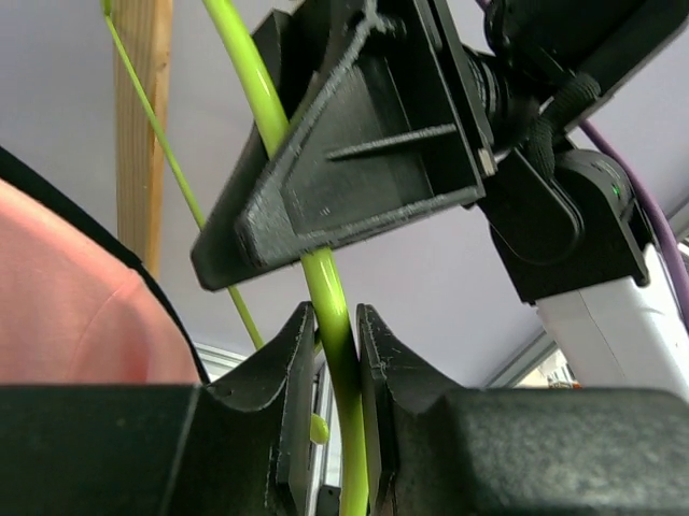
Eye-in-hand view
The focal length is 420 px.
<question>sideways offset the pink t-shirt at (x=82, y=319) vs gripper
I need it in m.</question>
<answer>To be in line with the pink t-shirt at (x=82, y=319), the fingertips should slide 0.108 m to the left.</answer>
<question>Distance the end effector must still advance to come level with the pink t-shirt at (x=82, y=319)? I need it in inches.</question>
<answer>The along-axis distance from the fingertips to the pink t-shirt at (x=82, y=319) works out to 0.5 in.</answer>
